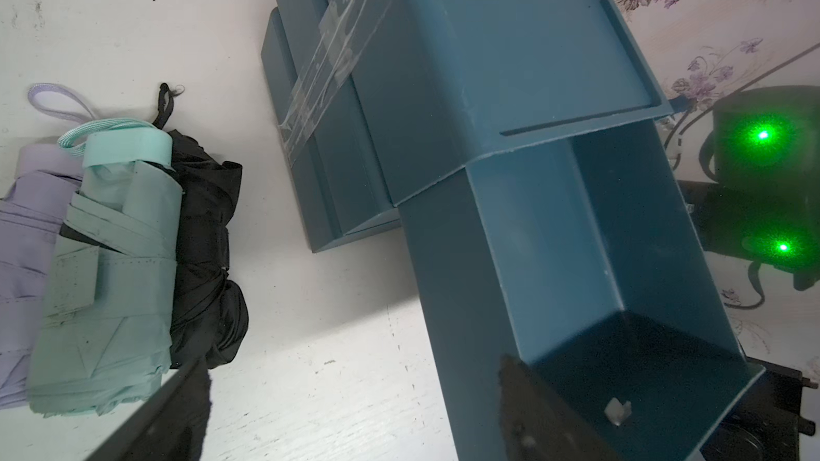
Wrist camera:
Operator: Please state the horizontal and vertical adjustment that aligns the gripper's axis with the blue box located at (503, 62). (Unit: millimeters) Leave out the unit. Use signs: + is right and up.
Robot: (70, 59)
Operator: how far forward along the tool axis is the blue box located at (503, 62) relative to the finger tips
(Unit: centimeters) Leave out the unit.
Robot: 11.5
